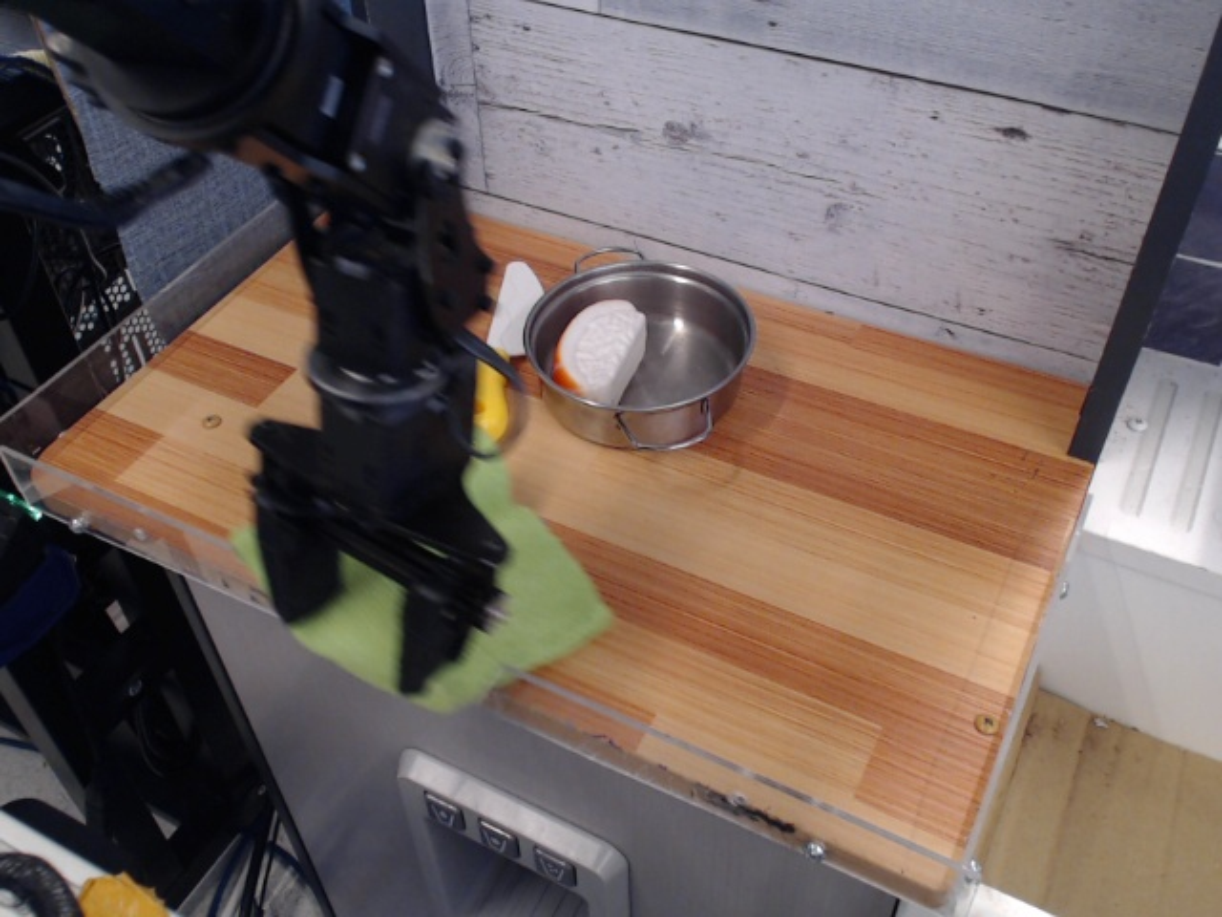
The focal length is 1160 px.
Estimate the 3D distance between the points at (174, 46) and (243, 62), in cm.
1.5
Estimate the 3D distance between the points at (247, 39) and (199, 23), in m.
0.012
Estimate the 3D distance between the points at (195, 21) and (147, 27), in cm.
1.1
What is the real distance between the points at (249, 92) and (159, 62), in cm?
1.6
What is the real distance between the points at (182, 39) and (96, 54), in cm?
2.9
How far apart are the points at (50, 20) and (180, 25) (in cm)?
2.4
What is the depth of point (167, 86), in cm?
21.8
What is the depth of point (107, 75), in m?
0.221
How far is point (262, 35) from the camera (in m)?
0.214
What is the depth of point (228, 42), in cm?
21.2
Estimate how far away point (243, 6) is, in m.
0.214
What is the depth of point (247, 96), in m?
0.220
